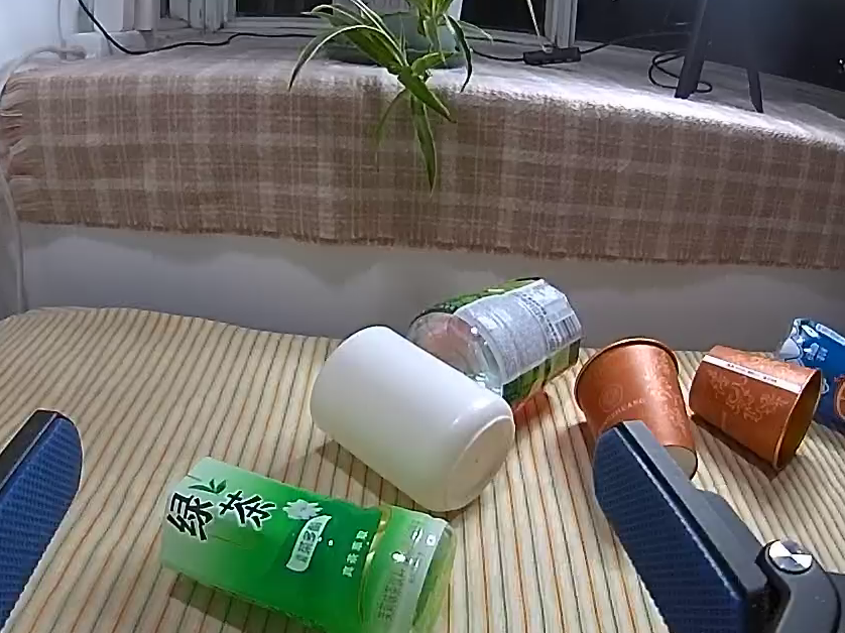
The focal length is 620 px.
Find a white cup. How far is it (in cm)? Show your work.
Location: (409, 415)
Endpoints: (373, 468), (450, 366)
Span in the image = √((450 − 373)² + (468 − 366)²) = 128 px
Physical span ≈ 6.7 cm
Distance from the camera = focal length × physical span / span in the image = 620 × 6.7 / 128 = 32.5 cm
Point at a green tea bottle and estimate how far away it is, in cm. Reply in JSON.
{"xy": [365, 575], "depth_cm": 20.6}
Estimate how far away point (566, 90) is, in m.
0.483
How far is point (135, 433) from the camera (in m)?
0.357
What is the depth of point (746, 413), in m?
0.324
